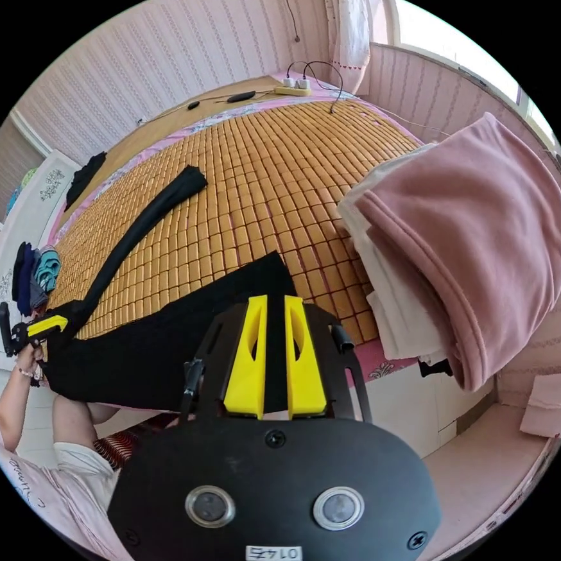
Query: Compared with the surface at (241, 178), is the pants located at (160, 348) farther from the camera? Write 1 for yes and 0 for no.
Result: 0
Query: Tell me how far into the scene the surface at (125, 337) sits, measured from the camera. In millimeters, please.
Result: 267 mm.
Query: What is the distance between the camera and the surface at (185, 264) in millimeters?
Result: 298 mm.
